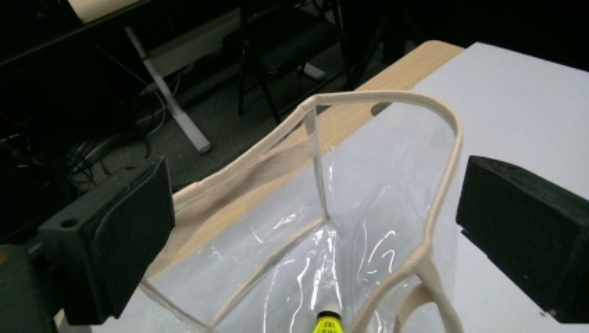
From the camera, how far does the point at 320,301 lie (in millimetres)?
338

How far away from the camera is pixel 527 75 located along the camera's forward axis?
0.52 meters

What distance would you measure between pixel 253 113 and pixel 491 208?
5.240 ft

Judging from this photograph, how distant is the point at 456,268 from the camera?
336 mm

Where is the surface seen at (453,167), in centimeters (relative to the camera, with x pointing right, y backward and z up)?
(9.5, -17.8, -0.1)

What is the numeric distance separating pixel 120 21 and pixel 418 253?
37.98 inches

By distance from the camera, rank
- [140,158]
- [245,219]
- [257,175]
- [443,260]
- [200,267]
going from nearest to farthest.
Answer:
[257,175], [443,260], [200,267], [245,219], [140,158]

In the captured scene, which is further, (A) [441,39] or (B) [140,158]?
(B) [140,158]

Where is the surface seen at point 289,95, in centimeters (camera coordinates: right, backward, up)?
(-1.8, -165.0, 38.9)

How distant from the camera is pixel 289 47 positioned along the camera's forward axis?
3.828ft

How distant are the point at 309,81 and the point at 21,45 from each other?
1.25 metres

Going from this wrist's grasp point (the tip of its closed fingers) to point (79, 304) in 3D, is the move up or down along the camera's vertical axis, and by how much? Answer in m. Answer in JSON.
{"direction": "down", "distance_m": 0.022}

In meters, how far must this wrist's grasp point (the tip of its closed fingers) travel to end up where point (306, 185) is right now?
0.34

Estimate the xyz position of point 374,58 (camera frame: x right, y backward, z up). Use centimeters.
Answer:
(46.1, -170.1, 60.8)

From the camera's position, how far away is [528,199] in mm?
68

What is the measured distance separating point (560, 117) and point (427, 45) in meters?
0.31

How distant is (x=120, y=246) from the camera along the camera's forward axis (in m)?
0.07

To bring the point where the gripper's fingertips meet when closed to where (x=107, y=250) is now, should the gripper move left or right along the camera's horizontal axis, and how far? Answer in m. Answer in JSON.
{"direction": "left", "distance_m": 0.050}

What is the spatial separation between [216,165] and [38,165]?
85.0 centimetres

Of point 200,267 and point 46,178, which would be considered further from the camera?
point 46,178

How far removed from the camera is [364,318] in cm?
14.9

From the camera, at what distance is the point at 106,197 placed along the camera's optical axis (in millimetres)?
67

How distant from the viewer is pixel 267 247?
395mm

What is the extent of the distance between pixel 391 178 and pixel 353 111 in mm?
182

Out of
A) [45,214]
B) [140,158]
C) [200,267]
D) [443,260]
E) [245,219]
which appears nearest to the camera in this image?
[443,260]

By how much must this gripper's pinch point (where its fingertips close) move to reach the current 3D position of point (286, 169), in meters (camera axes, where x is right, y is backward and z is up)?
(-0.016, -0.166, 0.003)

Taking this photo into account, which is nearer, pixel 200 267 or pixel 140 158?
pixel 200 267
